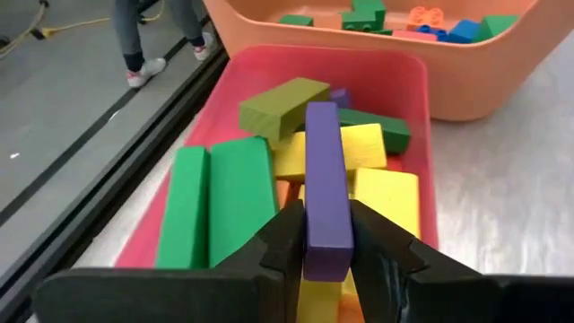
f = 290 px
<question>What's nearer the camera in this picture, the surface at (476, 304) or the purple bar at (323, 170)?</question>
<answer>The surface at (476, 304).</answer>
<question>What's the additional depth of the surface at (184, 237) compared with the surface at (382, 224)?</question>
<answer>3.1cm.</answer>
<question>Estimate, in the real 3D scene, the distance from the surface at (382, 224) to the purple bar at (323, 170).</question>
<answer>3.1cm.</answer>
